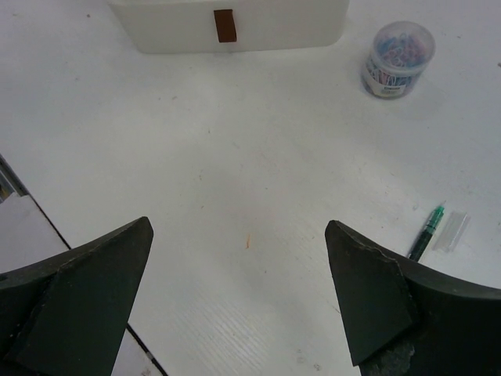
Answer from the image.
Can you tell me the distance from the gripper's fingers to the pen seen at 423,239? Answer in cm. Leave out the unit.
22.7
